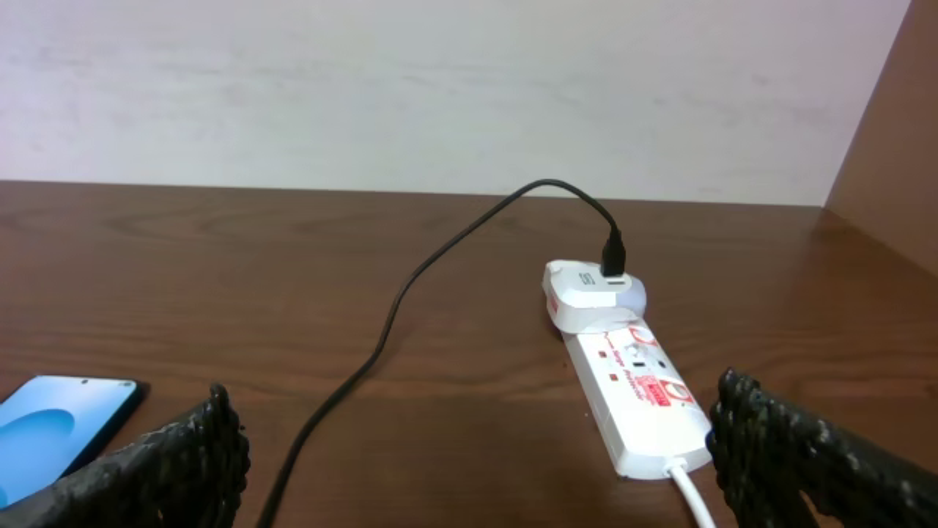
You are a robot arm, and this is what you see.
left shift needed to align gripper with the phone? -> Yes.
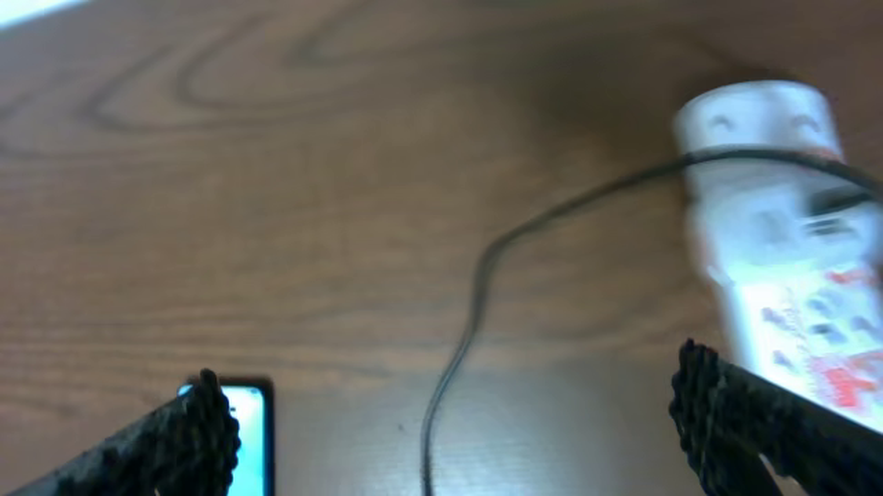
left shift needed to align gripper with the phone? -> Yes.
